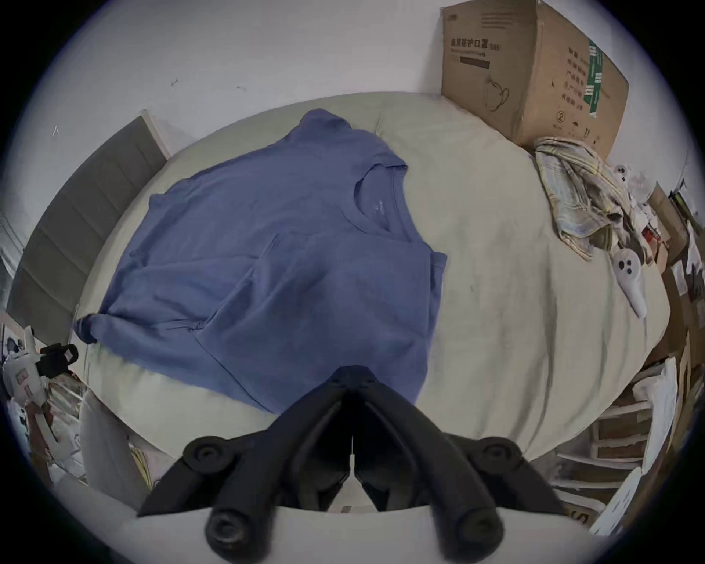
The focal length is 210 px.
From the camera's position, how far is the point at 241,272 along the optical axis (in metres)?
0.22

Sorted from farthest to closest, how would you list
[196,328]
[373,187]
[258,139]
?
[258,139], [373,187], [196,328]

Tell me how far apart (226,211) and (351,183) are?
0.20 meters

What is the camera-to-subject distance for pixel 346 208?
0.25m

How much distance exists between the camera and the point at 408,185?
26.6cm

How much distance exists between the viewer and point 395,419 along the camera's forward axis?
6.2 centimetres

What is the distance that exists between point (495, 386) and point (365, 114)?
65.3 centimetres

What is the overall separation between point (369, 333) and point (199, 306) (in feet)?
0.67

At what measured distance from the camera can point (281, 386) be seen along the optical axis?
0.16m

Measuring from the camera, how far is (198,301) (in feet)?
0.69

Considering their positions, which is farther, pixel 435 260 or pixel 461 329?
pixel 435 260

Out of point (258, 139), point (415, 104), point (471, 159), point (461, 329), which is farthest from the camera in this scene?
point (415, 104)

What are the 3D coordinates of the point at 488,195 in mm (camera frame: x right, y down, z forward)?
(202, -130, 251)

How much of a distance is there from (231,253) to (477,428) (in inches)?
12.57

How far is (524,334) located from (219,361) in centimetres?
29.8

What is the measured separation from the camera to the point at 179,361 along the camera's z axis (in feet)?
0.57

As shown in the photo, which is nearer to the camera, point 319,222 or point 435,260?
point 435,260

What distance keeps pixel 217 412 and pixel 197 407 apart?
0.03 meters

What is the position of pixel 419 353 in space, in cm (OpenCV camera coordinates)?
(5.5, 5.7, 15.7)

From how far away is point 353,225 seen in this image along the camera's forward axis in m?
0.23

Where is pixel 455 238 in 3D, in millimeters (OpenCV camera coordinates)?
(117, -50, 215)

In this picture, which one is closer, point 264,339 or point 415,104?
point 264,339

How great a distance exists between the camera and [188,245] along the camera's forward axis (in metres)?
0.26
